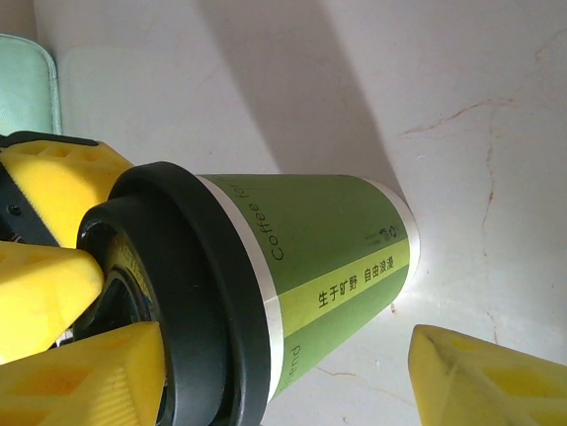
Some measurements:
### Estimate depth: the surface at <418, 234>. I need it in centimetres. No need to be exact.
17 centimetres.

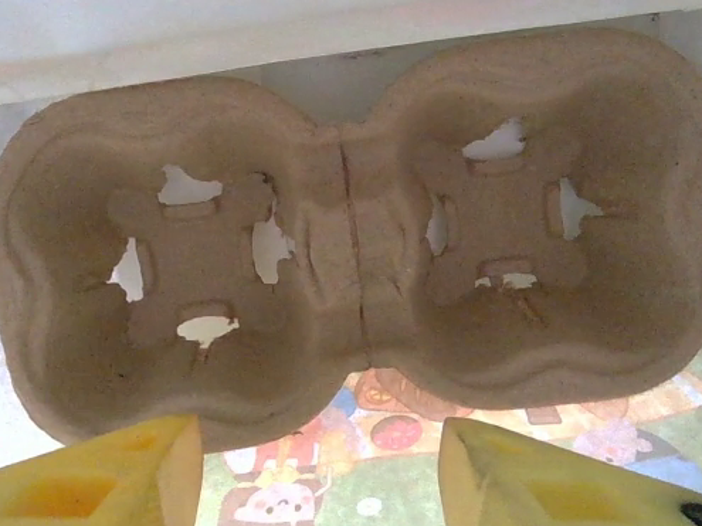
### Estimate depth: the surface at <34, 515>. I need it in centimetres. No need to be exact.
7 centimetres.

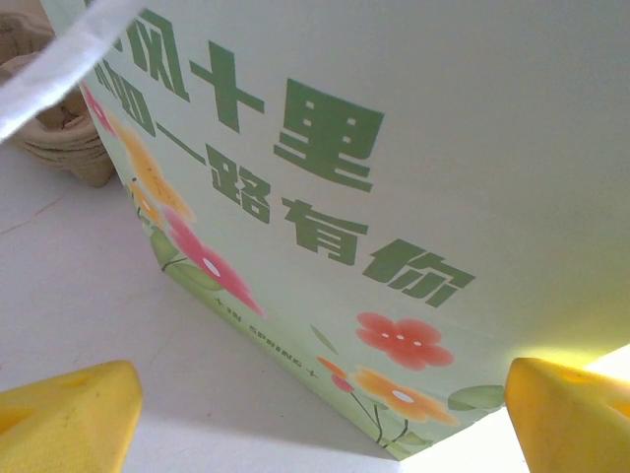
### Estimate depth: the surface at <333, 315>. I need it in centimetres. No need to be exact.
13 centimetres.

